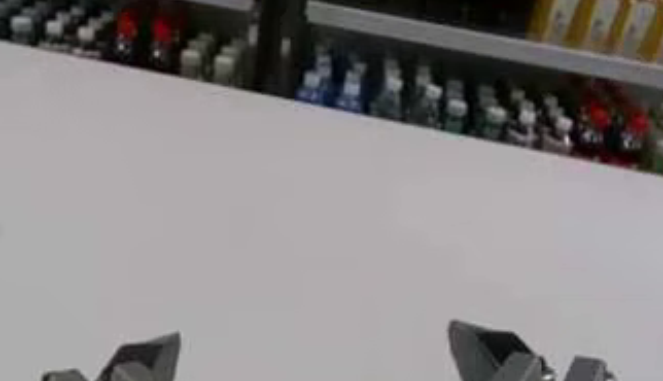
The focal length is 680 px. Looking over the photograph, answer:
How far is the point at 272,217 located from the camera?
0.478m

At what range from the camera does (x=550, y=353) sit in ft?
1.336

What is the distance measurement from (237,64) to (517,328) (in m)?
1.109

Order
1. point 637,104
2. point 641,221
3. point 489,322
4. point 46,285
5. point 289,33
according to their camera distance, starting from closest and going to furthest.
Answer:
point 46,285
point 489,322
point 641,221
point 289,33
point 637,104

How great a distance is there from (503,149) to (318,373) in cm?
37.5

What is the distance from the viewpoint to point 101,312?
1.195 ft

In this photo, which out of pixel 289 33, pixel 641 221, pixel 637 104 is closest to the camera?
pixel 641 221

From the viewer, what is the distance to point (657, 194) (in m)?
0.636

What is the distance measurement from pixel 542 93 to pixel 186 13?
816mm

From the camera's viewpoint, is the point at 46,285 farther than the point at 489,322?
No

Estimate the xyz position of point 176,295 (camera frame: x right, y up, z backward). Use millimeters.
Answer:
(-89, -60, -388)

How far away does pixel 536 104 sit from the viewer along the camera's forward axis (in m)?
1.527

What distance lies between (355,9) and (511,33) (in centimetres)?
30.9

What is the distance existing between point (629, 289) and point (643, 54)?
3.283 ft

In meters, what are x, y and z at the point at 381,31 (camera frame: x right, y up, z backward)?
(0.096, 0.304, -1.323)

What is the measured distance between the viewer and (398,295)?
0.429 meters

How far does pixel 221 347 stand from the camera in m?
0.359

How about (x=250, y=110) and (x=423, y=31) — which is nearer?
(x=250, y=110)

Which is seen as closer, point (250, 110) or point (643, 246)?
point (643, 246)

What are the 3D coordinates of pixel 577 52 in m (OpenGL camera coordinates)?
(0.467, 0.262, -1.322)

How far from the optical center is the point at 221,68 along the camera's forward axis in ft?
4.572

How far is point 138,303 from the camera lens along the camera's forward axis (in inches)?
14.75

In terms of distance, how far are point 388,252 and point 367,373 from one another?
12.0 centimetres
